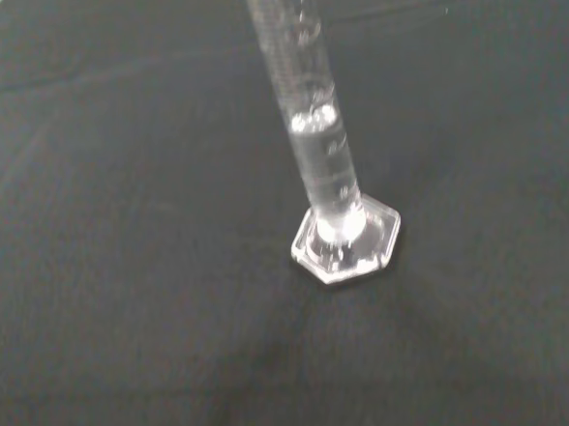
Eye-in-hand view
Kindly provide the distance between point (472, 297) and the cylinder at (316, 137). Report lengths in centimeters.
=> 10.7 centimeters
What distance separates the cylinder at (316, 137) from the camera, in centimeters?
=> 27.1 centimeters
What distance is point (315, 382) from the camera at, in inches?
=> 10.8 inches
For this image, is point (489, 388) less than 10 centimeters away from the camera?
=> no
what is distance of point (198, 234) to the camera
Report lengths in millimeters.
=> 368 millimeters
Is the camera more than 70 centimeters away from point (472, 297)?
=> no
